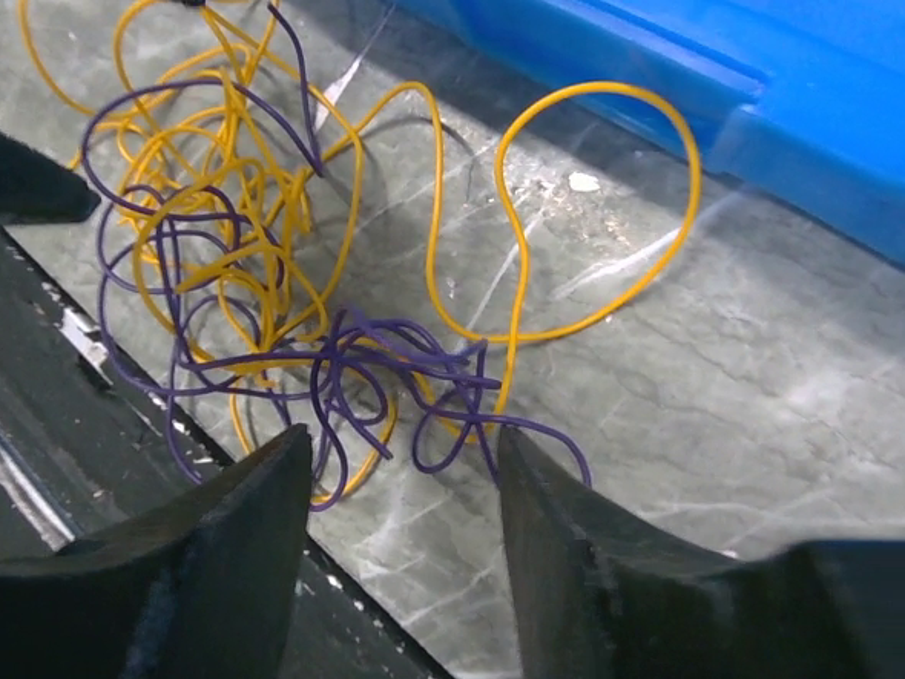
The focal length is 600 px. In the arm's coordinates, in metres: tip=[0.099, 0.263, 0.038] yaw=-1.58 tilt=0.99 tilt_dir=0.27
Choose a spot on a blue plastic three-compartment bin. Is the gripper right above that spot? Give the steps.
Blue plastic three-compartment bin: at (787, 88)
Spot straight below the gripper: (447, 434)
Error right in the picture ≈ 0.081 m
Error up in the picture ≈ 0.063 m
Picture right, in the arm's axes = (cos(yaw), sin(yaw)) = (cos(-1.58), sin(-1.58)) = (-0.009, -1.000)
Picture up, in the arm's axes = (-sin(yaw), cos(yaw)) = (1.000, -0.009)
Move = error right * picture right + error up * picture up = 0.081 * (-0.009, -1.000) + 0.063 * (1.000, -0.009) = (0.062, -0.082) m
Goal = tip + move = (0.099, 0.263) + (0.062, -0.082) = (0.161, 0.181) m
Length of the move = sqrt(0.062^2 + (-0.082)^2) = 0.103 m
Lined up (within 0.02 m)? 0.103 >= 0.02, so no
